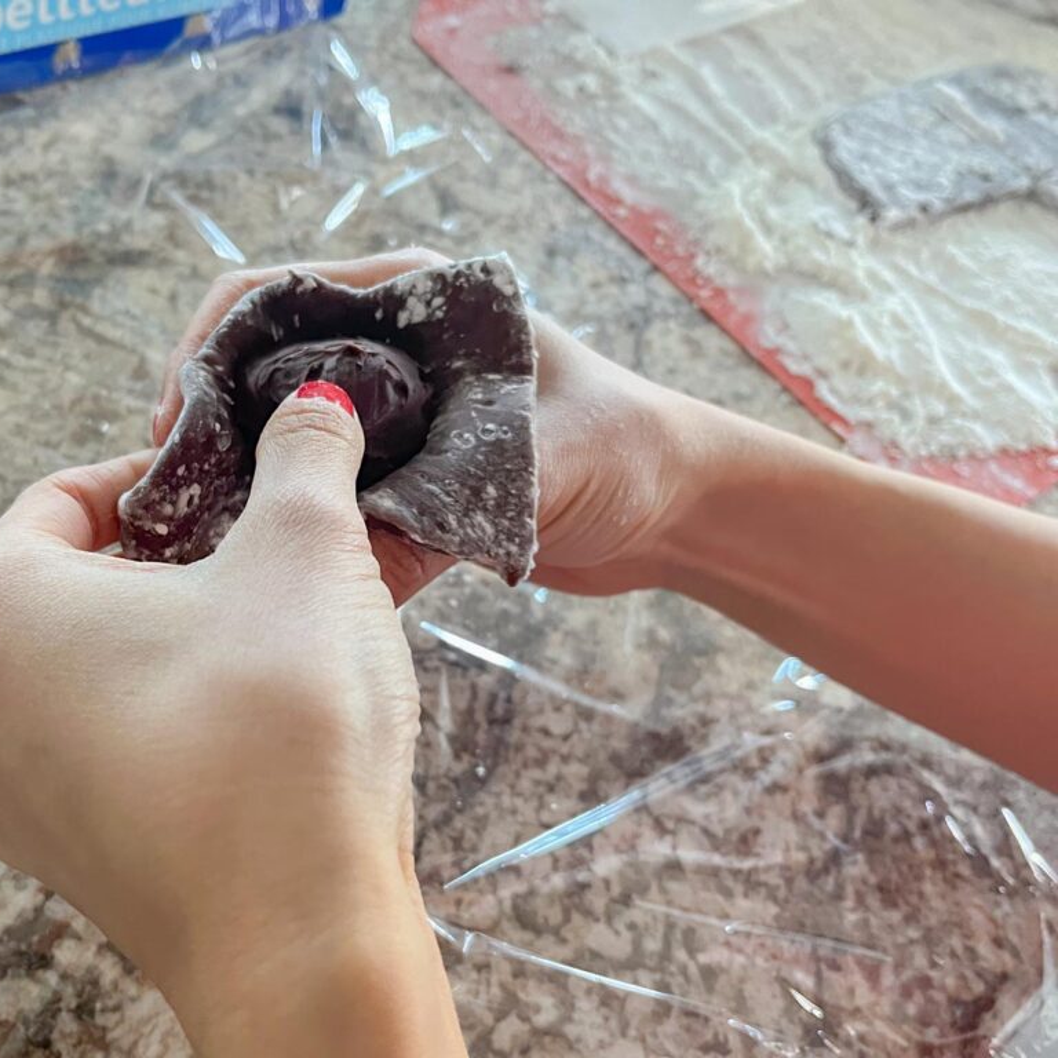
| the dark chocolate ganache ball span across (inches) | 1.6 |
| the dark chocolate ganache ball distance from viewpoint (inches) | 13.5 |
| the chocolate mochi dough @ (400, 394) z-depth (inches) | 13.7 |
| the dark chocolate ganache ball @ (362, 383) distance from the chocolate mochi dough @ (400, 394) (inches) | 0.4 |
